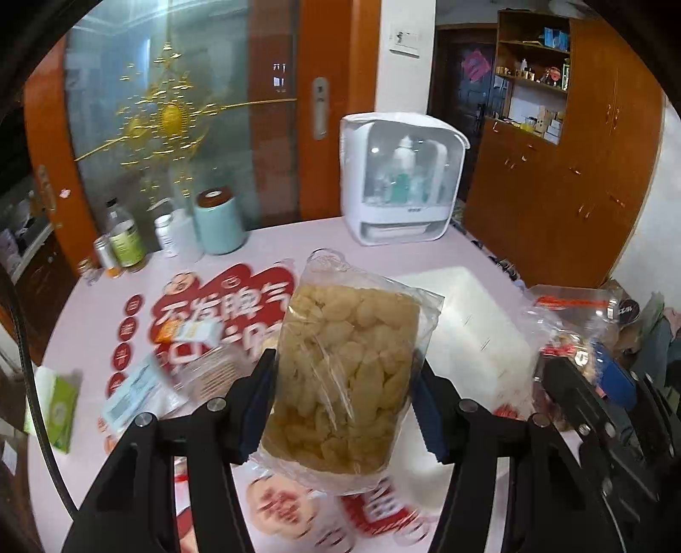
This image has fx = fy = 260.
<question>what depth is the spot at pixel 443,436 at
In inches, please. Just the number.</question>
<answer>2.6</answer>
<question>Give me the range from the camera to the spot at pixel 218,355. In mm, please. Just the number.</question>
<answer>334</answer>
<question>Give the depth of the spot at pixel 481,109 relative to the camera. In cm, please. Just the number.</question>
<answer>195.4</answer>
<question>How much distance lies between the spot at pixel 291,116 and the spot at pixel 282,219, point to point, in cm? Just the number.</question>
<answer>29.4</answer>
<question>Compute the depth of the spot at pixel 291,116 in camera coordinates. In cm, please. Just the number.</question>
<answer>52.3</answer>
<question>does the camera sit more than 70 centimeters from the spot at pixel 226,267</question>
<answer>no</answer>
